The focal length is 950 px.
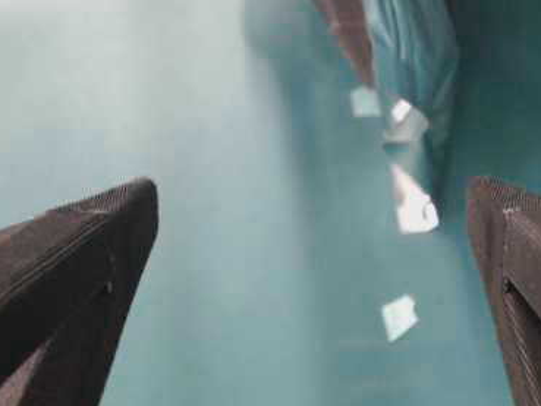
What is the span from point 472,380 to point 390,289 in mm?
45

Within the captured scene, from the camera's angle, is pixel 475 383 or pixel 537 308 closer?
pixel 537 308

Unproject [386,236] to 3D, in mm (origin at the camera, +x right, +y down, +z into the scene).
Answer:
(45, 13, 367)

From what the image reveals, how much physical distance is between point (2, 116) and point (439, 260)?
0.660 ft

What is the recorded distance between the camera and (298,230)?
0.376 meters

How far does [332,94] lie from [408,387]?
121 millimetres

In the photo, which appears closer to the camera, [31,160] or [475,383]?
[475,383]

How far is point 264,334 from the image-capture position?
0.368 meters

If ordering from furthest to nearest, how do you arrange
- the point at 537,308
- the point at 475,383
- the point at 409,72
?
the point at 475,383, the point at 409,72, the point at 537,308

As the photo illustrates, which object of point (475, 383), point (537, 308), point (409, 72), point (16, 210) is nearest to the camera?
point (537, 308)

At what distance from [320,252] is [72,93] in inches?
5.24

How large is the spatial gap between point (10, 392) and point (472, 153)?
0.269 m

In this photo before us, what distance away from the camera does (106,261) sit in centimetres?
13.4

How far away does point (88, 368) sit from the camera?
130 millimetres

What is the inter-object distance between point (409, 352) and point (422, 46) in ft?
0.497

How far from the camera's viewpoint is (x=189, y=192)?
39.1cm

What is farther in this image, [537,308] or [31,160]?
[31,160]

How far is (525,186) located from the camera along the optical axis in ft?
1.177

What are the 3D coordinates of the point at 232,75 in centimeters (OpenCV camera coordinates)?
(-1.6, -5.4, 40.1)

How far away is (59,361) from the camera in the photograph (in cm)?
13.0

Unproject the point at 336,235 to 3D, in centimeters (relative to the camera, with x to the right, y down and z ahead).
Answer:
(2.6, 1.3, 37.2)

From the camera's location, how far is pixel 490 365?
345 millimetres

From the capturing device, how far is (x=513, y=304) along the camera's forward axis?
0.428 ft
